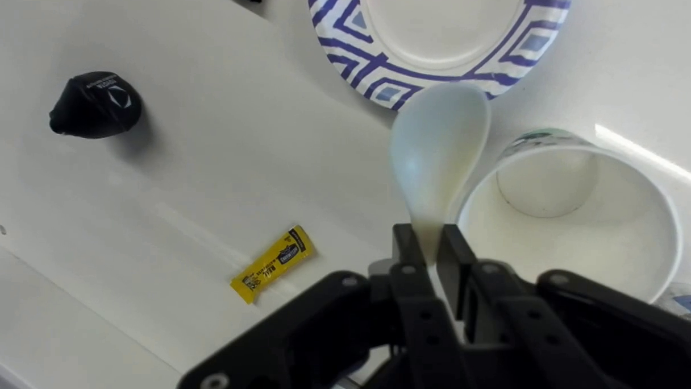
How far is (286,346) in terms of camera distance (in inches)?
3.71

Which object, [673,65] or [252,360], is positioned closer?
[252,360]

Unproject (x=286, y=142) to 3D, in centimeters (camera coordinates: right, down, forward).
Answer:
(-4.8, -4.2, 34.1)

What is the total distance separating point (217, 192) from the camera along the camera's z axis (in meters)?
0.385

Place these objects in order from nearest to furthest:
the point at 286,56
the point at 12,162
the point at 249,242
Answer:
the point at 286,56
the point at 249,242
the point at 12,162

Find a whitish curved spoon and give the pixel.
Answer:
(441, 133)

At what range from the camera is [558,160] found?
0.266 metres

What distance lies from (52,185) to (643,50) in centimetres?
55.2

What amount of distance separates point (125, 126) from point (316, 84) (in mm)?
182

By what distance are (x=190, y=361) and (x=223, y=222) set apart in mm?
201

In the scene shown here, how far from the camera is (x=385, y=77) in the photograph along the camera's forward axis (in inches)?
10.57

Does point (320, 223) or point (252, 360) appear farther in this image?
point (320, 223)

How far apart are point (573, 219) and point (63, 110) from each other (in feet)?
1.303

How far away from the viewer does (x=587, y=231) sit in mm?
261

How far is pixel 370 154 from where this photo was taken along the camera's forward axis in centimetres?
31.7

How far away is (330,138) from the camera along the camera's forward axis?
325 millimetres

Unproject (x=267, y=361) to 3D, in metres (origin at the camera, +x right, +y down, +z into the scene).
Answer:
(-0.017, 0.036, 0.090)

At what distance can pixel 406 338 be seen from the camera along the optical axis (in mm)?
90
